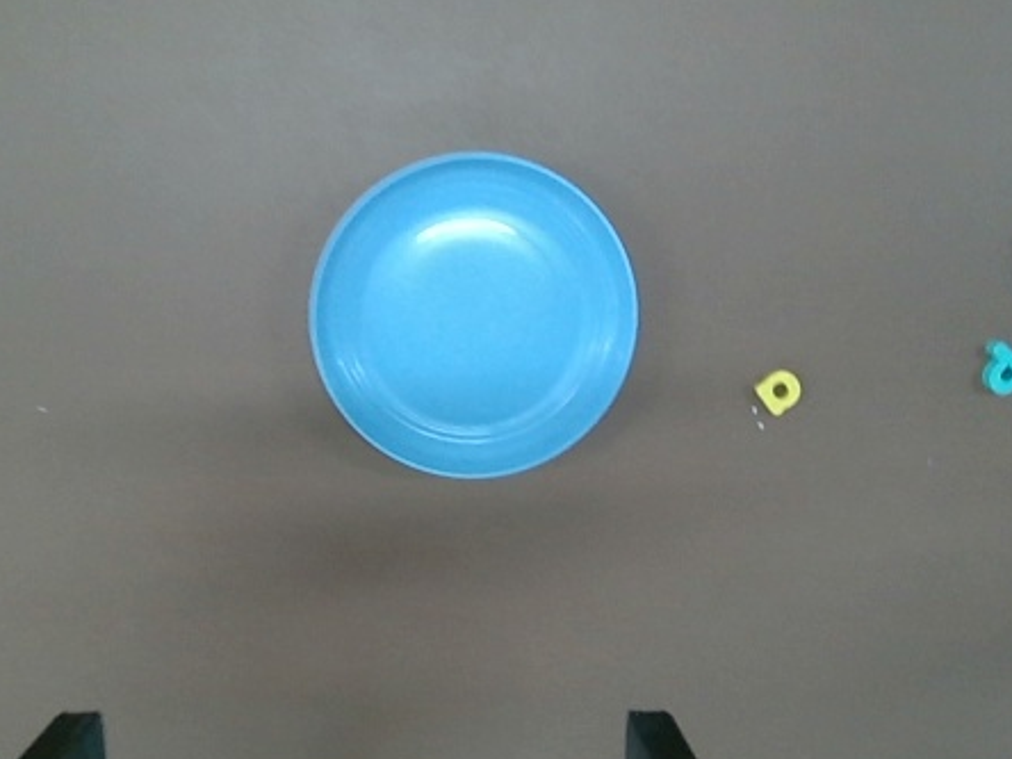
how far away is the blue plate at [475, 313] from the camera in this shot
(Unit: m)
0.551m
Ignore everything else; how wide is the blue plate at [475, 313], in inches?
7.8in
